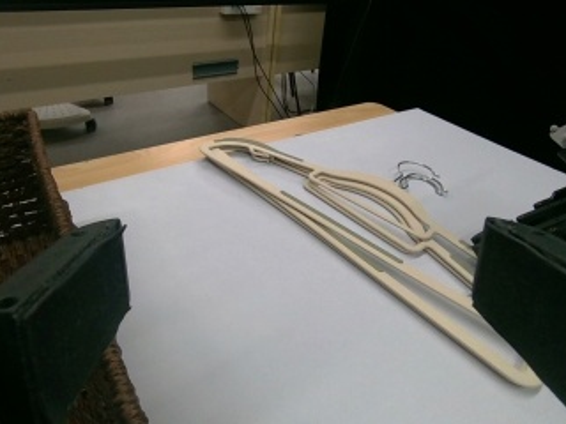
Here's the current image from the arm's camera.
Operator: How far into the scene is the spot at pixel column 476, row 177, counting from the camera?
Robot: 531 mm
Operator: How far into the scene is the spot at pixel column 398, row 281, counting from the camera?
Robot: 357 mm
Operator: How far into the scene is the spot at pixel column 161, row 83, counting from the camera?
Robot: 1481 mm
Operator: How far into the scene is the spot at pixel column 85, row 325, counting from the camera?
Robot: 72 mm
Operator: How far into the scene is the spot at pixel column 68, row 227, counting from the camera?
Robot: 187 mm
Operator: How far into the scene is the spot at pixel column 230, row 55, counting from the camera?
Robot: 1584 mm
